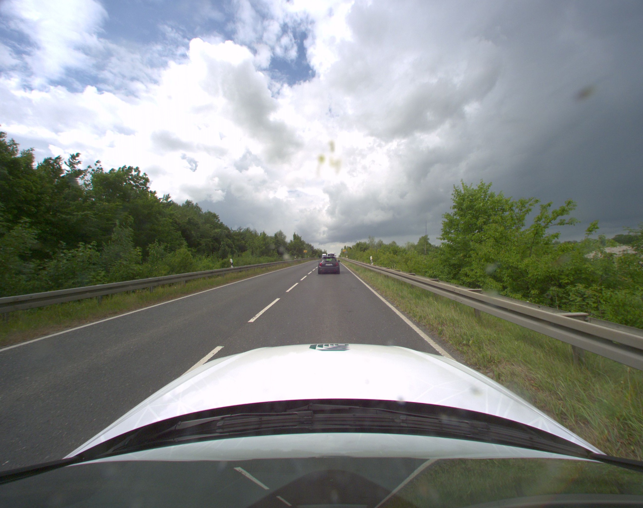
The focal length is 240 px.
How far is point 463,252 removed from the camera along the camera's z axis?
9.66m

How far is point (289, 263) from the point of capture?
37850mm

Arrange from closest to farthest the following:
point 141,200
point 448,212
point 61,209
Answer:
point 448,212 → point 61,209 → point 141,200

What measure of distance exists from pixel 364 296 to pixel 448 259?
4236 mm

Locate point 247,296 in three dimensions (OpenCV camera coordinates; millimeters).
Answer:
(-2990, 1640, 9177)

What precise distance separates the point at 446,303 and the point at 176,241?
1115 inches

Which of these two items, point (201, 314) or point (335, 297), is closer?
point (201, 314)

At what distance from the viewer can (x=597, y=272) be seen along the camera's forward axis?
17.5 ft

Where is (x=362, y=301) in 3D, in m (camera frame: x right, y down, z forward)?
(1.13, 1.53, 7.57)

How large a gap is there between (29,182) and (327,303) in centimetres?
1633

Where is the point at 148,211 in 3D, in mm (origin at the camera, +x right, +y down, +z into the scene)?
(-15631, -3521, 21145)

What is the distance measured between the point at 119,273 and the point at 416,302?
38.7ft

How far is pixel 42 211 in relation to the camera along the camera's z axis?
41.1 feet

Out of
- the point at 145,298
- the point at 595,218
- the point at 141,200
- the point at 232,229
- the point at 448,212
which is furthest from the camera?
the point at 232,229

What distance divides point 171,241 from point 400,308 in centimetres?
2511

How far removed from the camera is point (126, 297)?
8.07 meters

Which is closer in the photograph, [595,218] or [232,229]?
[595,218]

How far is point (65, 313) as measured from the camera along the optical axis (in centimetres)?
579

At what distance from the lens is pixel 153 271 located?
12429mm

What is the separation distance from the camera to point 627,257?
4.59 m

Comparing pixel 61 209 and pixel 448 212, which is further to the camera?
pixel 61 209

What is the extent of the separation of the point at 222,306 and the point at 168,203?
113ft

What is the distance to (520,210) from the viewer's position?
21.2 ft
